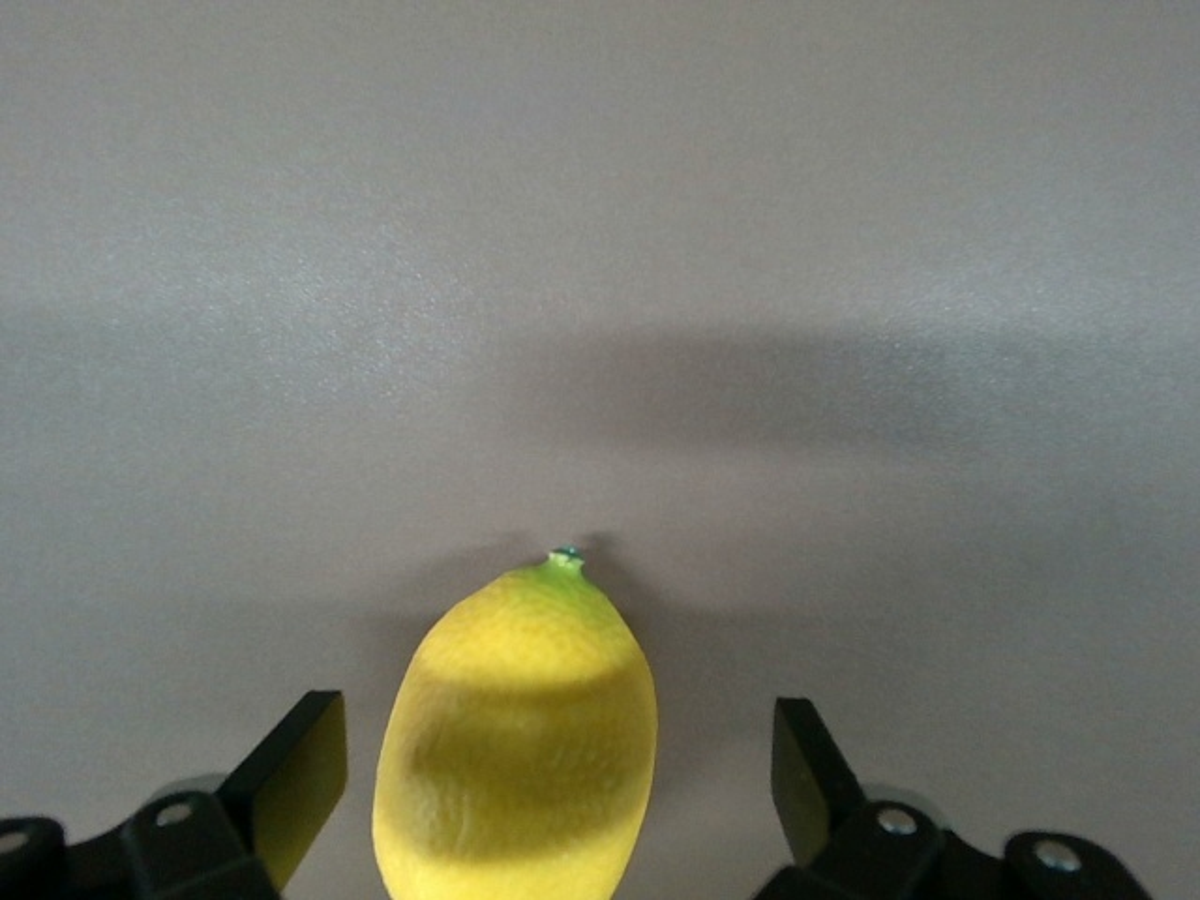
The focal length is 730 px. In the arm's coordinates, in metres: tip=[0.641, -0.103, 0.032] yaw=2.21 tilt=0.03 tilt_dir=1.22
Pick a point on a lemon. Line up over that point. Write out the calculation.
Lemon: pixel (516, 741)
Spot straight below the gripper: (560, 732)
Gap right in the picture ≈ -0.008 m
Gap up in the picture ≈ 0.010 m
Picture right, in the arm's axes = (cos(yaw), sin(yaw)) = (cos(2.21), sin(2.21)) = (-0.597, 0.803)
Picture up, in the arm's axes = (-sin(yaw), cos(yaw)) = (-0.803, -0.597)
Move = gap right × picture right + gap up × picture up = -0.008 × (-0.597, 0.803) + 0.010 × (-0.803, -0.597) = (-0.003, -0.012) m
Goal = tip + move = (0.641, -0.103) + (-0.003, -0.012) = (0.638, -0.115) m
Length of the move = √((-0.003)² + (-0.012)²) = 0.012 m
Lined up to begin with (within 0.02 m)? 0.012 < 0.02, so yes
